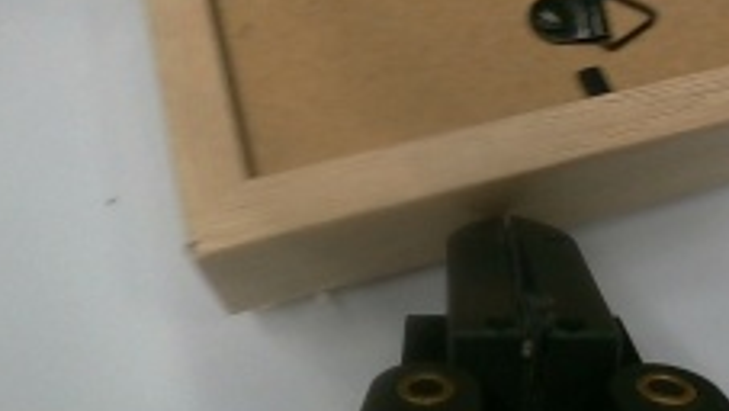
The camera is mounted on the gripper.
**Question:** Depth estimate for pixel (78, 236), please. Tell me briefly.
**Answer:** I'd say 126 mm.

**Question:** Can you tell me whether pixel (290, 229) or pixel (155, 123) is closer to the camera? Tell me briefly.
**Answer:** That's pixel (290, 229).

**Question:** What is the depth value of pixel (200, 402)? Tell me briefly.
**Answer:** Roughly 111 mm from the viewpoint.

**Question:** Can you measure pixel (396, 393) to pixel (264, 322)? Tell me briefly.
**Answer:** ~53 mm

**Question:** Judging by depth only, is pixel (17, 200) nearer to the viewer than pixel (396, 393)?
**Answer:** no

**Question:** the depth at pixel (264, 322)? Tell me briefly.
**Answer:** Depth: 116 mm.

